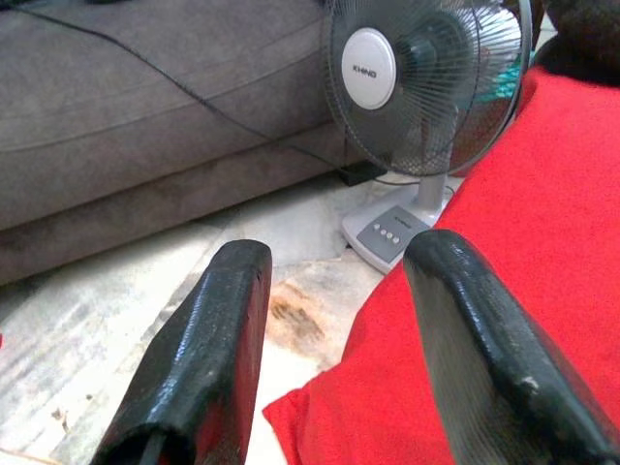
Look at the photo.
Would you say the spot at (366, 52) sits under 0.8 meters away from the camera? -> yes
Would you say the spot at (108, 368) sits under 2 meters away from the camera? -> yes
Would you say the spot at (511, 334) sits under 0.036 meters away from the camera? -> no
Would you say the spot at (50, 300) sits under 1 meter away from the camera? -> yes
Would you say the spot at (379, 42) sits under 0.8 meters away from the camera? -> yes
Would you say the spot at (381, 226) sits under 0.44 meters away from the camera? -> no
